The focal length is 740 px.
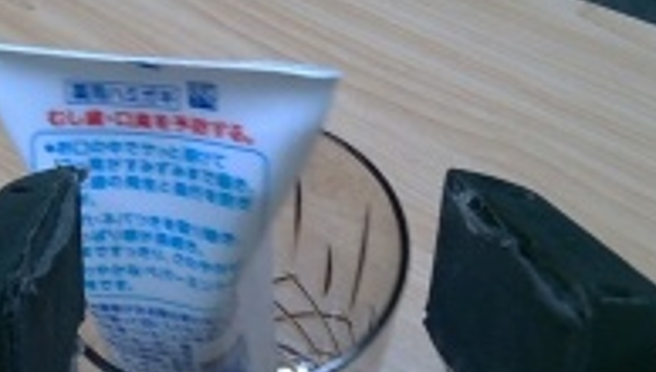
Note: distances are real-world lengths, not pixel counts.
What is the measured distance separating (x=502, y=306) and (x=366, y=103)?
251 mm

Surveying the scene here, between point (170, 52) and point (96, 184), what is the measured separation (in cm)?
24.6

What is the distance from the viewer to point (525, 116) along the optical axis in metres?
0.335

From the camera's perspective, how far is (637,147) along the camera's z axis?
1.066ft

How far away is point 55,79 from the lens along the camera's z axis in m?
0.112

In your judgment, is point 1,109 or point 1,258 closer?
point 1,258

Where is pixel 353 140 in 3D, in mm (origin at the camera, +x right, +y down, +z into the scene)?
(9, -19, 318)

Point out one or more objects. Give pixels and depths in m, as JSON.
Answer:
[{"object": "tube", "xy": [167, 214], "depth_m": 0.124}]

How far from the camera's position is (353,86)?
0.343 m

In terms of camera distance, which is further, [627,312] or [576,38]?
[576,38]

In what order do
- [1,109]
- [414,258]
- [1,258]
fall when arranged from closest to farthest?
1. [1,258]
2. [1,109]
3. [414,258]

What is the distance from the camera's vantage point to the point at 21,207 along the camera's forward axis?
0.085 m

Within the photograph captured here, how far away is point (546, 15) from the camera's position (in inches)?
15.17

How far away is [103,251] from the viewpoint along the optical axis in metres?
0.126

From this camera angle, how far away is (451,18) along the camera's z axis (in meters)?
0.381

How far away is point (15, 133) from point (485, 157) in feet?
0.757

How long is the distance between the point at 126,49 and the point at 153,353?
0.248 meters

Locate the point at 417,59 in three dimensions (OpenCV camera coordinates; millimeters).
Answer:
(40, -59, 358)
